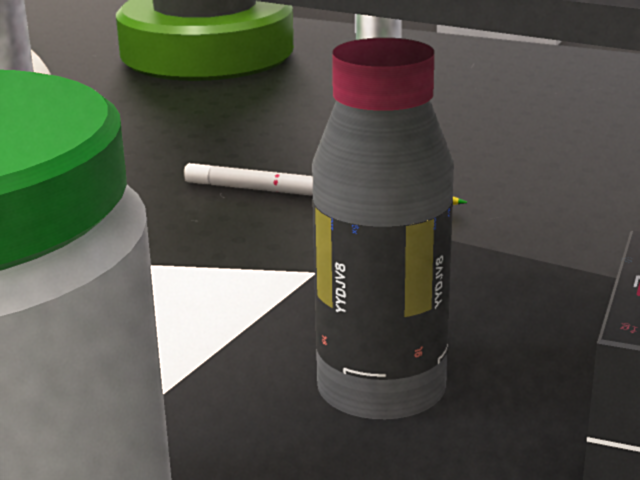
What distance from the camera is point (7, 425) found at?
0.577 ft

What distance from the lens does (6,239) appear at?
0.167 metres

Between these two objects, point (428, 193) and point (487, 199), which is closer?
point (428, 193)

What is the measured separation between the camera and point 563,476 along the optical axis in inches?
13.04

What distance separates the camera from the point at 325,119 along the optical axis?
2.090 ft

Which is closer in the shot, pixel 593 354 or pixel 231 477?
pixel 231 477

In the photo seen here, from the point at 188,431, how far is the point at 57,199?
0.641ft

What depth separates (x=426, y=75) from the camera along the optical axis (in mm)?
322

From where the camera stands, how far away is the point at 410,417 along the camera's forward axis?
0.360m

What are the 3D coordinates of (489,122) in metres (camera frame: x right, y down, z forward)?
(0.095, -0.066, 0.627)

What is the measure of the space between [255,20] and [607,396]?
1.575ft

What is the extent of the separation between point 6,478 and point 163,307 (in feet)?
0.866

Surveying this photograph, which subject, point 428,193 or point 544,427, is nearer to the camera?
point 428,193

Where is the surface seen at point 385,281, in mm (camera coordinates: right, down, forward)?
(20, 12, 337)

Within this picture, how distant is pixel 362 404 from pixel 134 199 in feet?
0.569

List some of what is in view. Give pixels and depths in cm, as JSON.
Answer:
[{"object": "bottle", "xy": [382, 233], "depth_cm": 33.0}]

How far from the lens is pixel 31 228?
0.169 m

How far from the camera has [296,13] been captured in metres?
3.823
